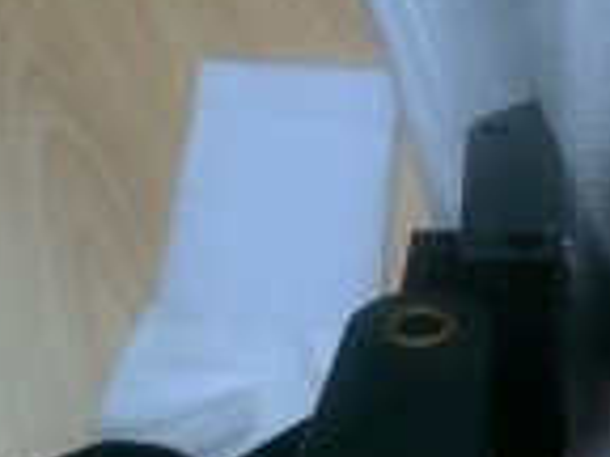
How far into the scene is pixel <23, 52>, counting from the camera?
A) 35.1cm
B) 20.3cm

A) 35.1cm

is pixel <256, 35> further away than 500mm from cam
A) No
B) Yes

A) No

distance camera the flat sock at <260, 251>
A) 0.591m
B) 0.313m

B) 0.313m

